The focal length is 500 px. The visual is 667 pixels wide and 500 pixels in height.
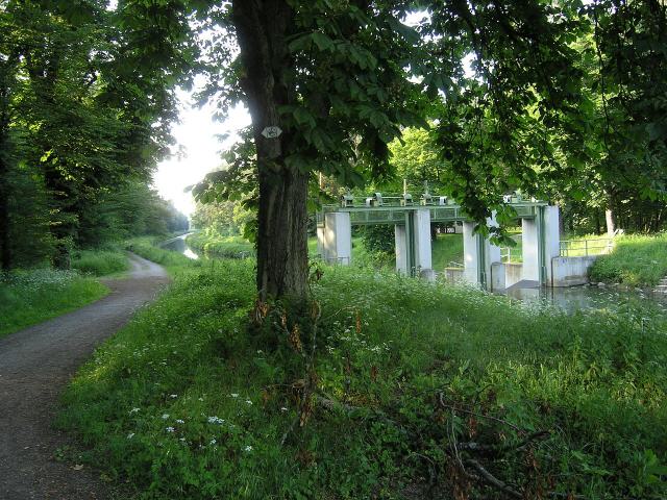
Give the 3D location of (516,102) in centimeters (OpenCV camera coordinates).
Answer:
(271, -218, 738)

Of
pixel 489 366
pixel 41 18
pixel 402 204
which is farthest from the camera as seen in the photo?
pixel 402 204

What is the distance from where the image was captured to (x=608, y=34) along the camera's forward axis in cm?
549

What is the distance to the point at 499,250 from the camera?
31844mm

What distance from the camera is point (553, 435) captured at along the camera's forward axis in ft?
13.9

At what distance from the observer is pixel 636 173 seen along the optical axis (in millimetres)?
5914

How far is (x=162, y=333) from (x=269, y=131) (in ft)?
13.7

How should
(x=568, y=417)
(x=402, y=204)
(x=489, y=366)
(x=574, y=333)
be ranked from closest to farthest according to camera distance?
(x=568, y=417)
(x=489, y=366)
(x=574, y=333)
(x=402, y=204)

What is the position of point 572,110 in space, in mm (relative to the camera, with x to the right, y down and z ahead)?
(3126, -1818, 6512)

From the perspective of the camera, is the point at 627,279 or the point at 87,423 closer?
the point at 87,423

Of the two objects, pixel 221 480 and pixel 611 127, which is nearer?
pixel 221 480

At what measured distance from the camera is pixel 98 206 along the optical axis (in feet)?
76.1

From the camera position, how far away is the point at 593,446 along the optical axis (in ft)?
13.7

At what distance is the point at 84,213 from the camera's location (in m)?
22.7

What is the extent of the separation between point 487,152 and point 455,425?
5190 millimetres

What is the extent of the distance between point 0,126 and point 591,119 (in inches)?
562

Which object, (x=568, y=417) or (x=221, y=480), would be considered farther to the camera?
(x=568, y=417)

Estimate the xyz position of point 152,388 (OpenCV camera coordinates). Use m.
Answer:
(-2.00, 1.53, 5.52)

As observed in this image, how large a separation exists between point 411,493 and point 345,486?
0.53 metres

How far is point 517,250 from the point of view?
41625mm

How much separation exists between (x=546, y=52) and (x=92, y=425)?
23.5ft

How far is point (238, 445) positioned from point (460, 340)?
12.0 ft

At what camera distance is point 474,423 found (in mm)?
3840
